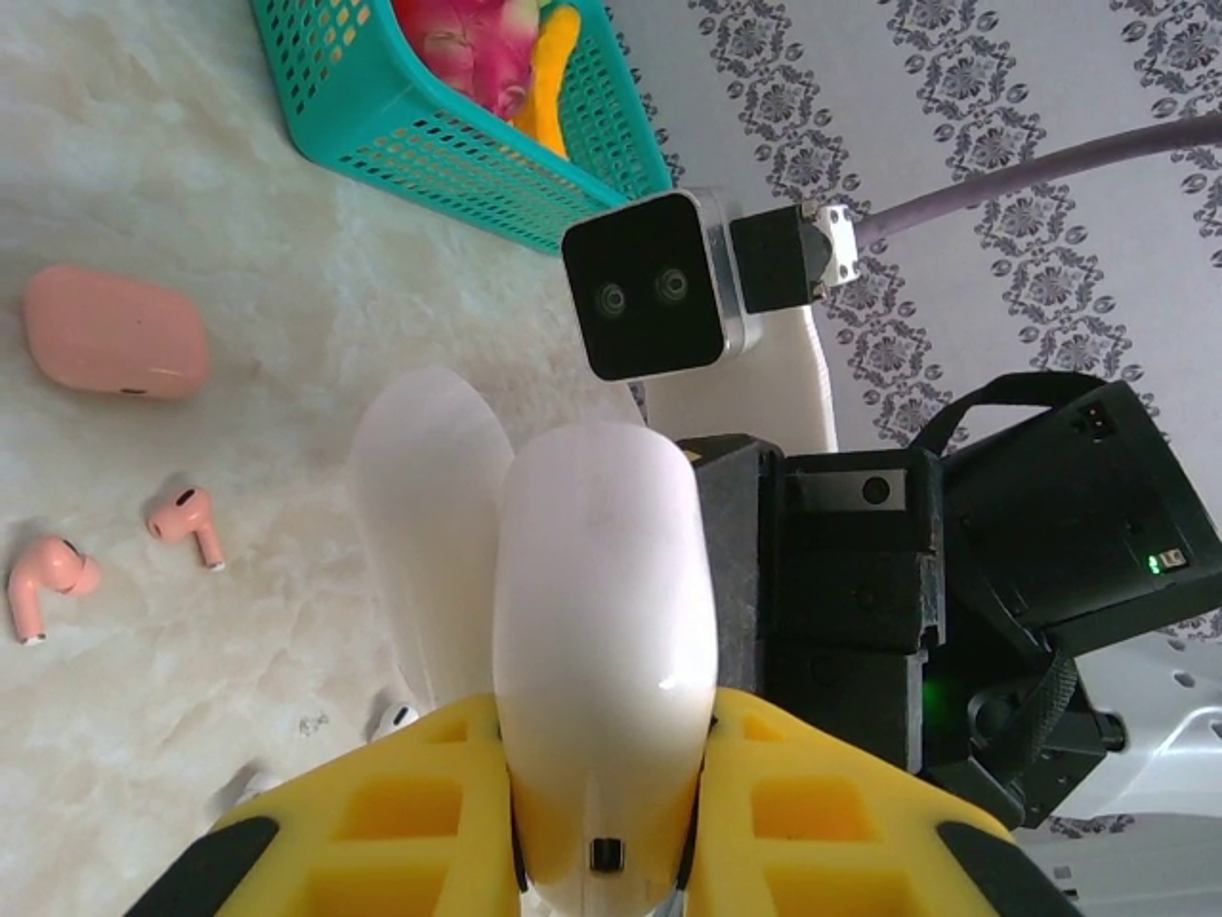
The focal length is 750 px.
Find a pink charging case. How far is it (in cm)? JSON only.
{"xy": [104, 333], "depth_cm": 25.9}
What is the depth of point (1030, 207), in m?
0.590
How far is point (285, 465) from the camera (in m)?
0.328
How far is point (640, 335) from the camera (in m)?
0.187
